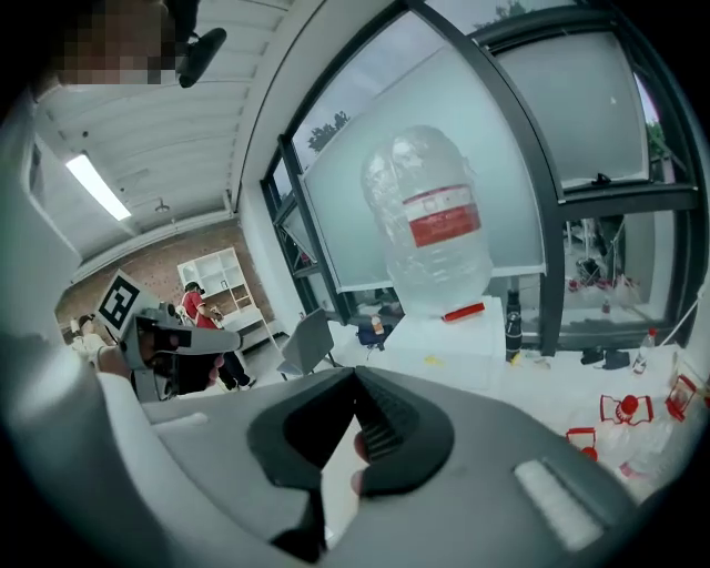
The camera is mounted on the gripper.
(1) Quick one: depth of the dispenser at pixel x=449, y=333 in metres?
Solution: About 0.36 m.
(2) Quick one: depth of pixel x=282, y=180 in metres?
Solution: About 1.91 m.
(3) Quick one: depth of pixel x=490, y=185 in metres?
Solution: About 0.58 m.
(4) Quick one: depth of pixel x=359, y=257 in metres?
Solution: About 1.39 m.
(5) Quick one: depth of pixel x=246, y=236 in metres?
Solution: About 2.73 m.
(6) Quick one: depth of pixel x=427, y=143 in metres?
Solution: About 0.25 m.
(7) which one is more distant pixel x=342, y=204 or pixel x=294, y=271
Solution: Pixel x=294, y=271.
